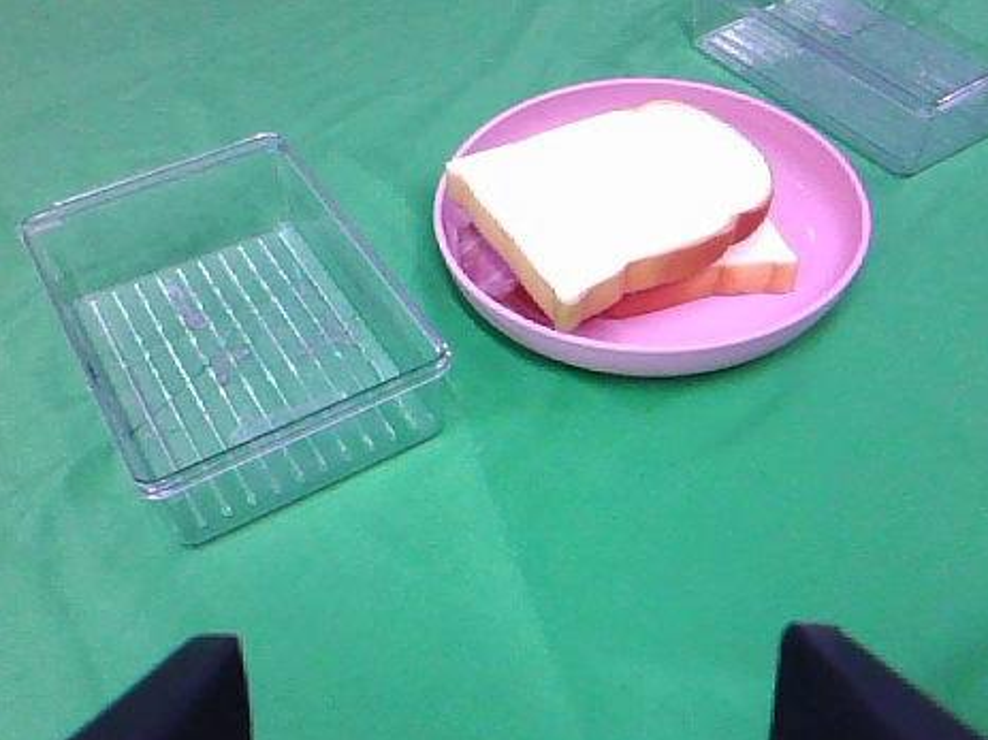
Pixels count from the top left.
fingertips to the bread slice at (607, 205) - 39 cm
